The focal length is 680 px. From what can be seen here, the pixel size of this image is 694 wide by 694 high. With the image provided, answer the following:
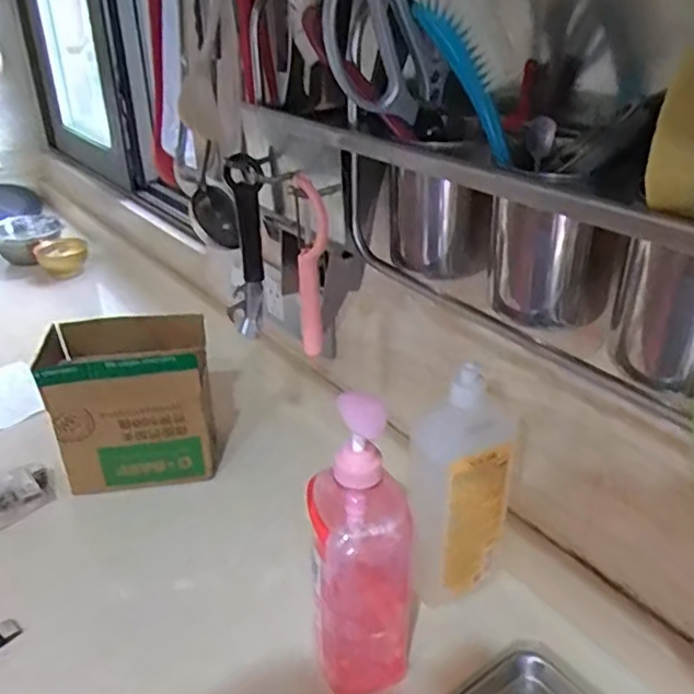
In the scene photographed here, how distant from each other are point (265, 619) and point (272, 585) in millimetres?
36

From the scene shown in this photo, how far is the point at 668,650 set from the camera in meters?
0.555

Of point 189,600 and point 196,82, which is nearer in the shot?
point 189,600

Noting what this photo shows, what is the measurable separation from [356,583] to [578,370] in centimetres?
24.4

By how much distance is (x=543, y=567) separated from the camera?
626 mm

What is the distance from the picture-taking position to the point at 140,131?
4.137 feet

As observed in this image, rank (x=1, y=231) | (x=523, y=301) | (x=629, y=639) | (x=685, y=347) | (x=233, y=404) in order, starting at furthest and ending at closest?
(x=1, y=231)
(x=233, y=404)
(x=629, y=639)
(x=523, y=301)
(x=685, y=347)

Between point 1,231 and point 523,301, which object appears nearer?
point 523,301

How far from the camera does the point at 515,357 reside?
0.624 metres

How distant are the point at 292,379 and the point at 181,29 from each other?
0.466 m

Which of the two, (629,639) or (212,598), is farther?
(212,598)

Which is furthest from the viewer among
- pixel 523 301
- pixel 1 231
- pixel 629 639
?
pixel 1 231

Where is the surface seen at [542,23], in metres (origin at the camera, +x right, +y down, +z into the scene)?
(0.169, -0.280, 0.584)

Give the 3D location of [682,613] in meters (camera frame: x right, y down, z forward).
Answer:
(0.272, 0.216, 0.548)

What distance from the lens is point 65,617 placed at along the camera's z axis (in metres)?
0.628

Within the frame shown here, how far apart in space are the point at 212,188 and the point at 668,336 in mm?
617

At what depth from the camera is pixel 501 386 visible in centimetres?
64.5

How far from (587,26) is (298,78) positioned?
0.804 feet

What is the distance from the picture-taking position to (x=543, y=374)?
0.598 metres

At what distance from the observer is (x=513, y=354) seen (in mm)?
623

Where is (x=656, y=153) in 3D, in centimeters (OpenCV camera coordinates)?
(14.1, -8.8, 30.8)

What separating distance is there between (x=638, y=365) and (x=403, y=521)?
0.199m

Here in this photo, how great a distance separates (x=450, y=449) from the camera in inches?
22.75
